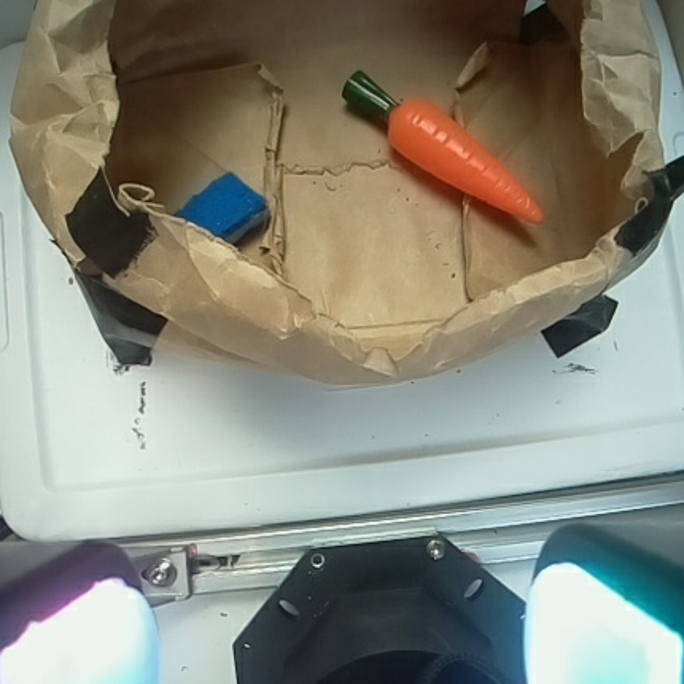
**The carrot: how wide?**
0.028 meters

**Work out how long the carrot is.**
0.129 meters

